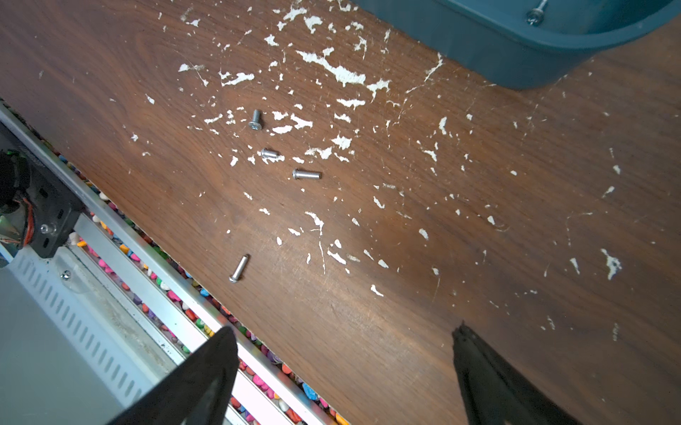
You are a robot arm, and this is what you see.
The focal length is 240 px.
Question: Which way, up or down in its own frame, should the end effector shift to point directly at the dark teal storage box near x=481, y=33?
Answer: up

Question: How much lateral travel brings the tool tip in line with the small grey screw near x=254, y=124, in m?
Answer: left: 0.080m

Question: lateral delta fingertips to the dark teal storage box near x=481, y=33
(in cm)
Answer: right: 7.5cm

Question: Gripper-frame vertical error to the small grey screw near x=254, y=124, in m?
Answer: up: 0.054m

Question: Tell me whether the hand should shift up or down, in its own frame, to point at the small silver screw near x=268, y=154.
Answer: up

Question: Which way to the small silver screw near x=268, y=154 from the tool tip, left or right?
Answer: left

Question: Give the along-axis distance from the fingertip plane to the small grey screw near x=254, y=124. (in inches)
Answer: around 6.1in

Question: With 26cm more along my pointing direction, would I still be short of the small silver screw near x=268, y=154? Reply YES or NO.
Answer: NO

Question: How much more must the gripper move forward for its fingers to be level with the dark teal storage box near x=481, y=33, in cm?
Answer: around 9.6cm

